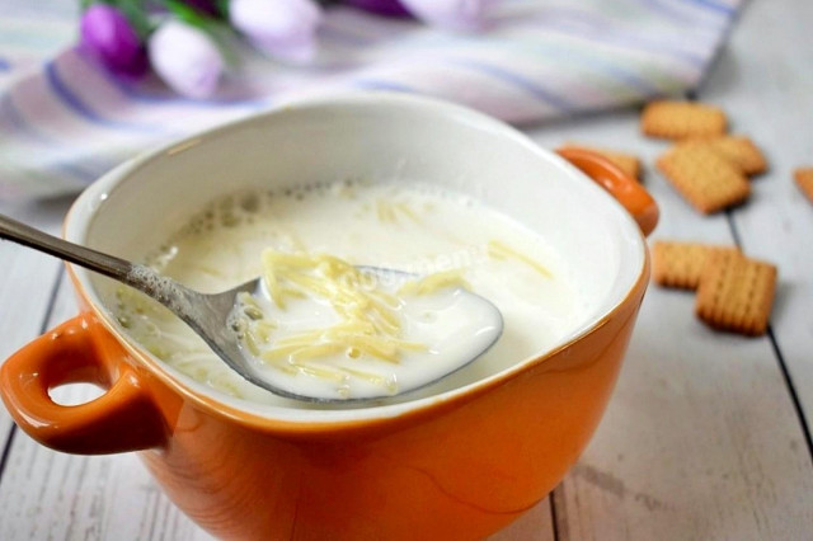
length of the milk soup (centimeters)	11
the square cracker at (704, 178) depth from viewpoint (centimeters)	46
the white bowl interior longest dimension (centimeters)	14
3D dist the bowl rim at (327, 417) to the white bowl interior at (371, 155) (centimeters)	13
